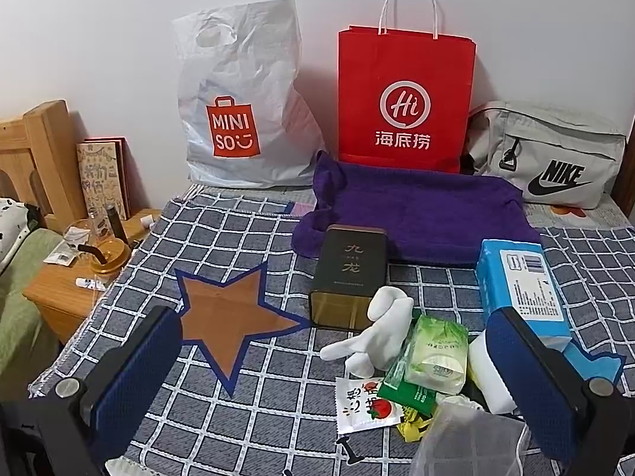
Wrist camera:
Which direction, right or left, would a camera pan that heads away from the purple cloth near <437, 218>?
Answer:
Left.
In standard image pixel coordinates, would the check x(the blue tissue pack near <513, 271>) > x(the white soft toy) pass?
Answer:
Yes.
Viewed from the camera, which direction does the white soft toy move if it trades places with the blue tissue pack: right or left?
Answer:
Right.
